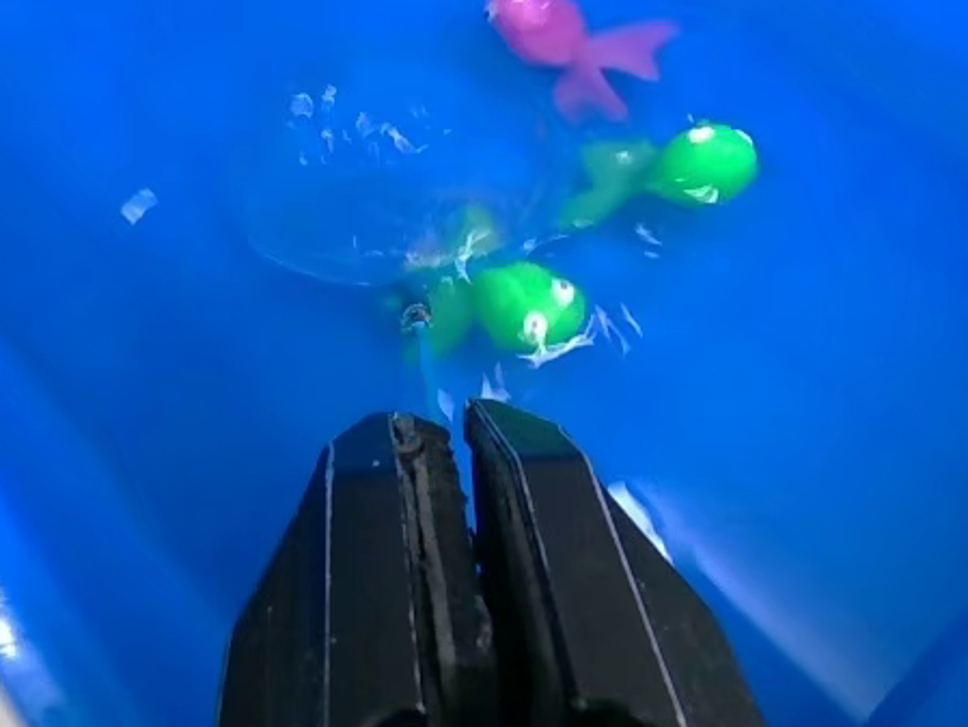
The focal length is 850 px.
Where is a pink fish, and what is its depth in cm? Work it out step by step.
Location: (537, 20)
Endpoints: (502, 33), (652, 80)
Span in pixels = sqrt((652 - 502)**2 + (80 - 33)**2) = 157 px
Physical span ~ 3.3 cm
Distance from the camera = focal length * physical span / span in pixels = 850 * 3.3 / 157 = 17.9 cm
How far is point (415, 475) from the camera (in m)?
0.077
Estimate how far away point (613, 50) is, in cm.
17.7
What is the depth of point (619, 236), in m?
0.162
